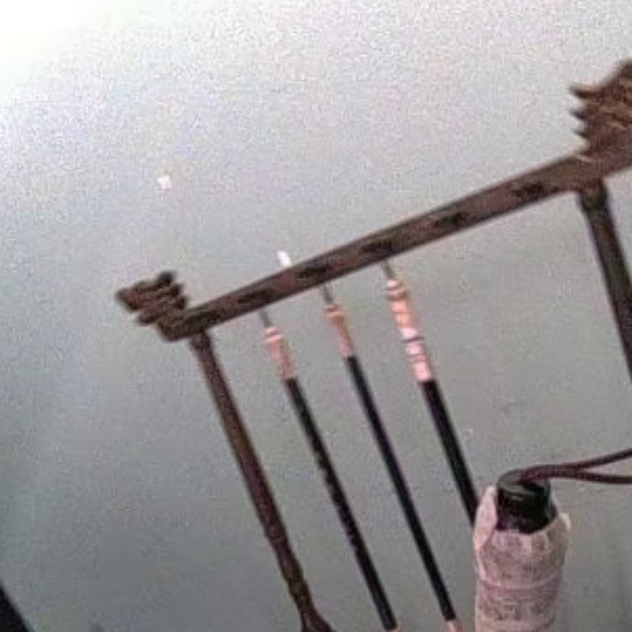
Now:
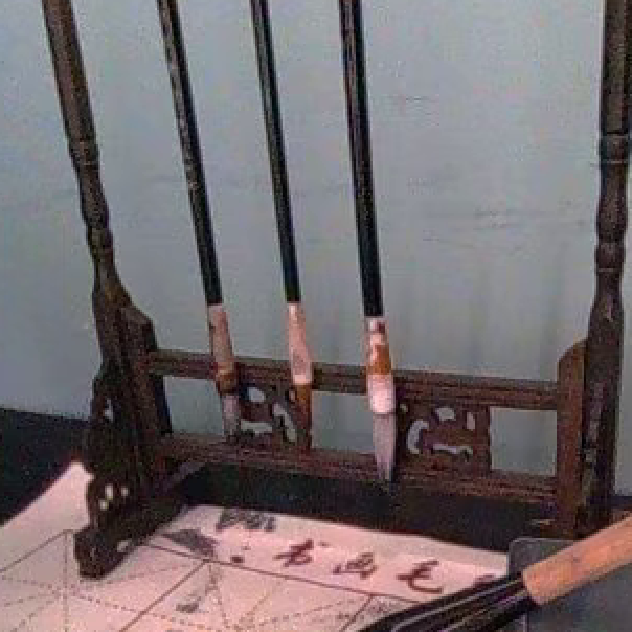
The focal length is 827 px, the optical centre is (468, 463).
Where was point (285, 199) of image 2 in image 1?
[426, 546]
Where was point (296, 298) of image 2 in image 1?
[451, 616]
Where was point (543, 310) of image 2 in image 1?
out of view
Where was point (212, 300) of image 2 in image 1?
[389, 626]
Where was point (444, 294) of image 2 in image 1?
[582, 549]
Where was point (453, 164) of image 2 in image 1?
[560, 448]
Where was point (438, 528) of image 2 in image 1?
out of view
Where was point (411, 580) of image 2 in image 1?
out of view
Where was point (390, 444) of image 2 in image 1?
out of view
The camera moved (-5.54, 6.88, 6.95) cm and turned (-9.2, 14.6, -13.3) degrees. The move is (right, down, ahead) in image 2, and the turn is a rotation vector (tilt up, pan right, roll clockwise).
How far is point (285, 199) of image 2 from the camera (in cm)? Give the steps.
Same point in image 1: (426, 546)
Lens distortion: small
Corrected for the turn = (426, 546) rotated by (9.2, -14.6, 13.3) degrees = (206, 376)
Parallax in y = 376 - 199 = 177 px
Pixels from centre = 376 - 463 = -87 px
Depth = (focal length * move down - pixels from centre * move ahead) / parallax = (827 * 6.88 - (-87) * 6.95) / 177 = (5689.76 - (-604.65)) / 177 = 6294.41 / 177 = 35.6 cm
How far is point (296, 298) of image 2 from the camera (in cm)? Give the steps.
Same point in image 1: (451, 616)
Lens distortion: small
Corrected for the turn = (451, 616) rotated by (9.2, -14.6, 13.3) degrees = (217, 452)
Parallax in y = 452 - 298 = 154 px
Pixels from centre = 452 - 463 = -11 px
Depth = (focal length * move down - pixels from centre * move ahead) / parallax = (827 * 6.88 - (-11) * 6.95) / 154 = (5689.76 - (-76.45)) / 154 = 5766.21 / 154 = 37.4 cm
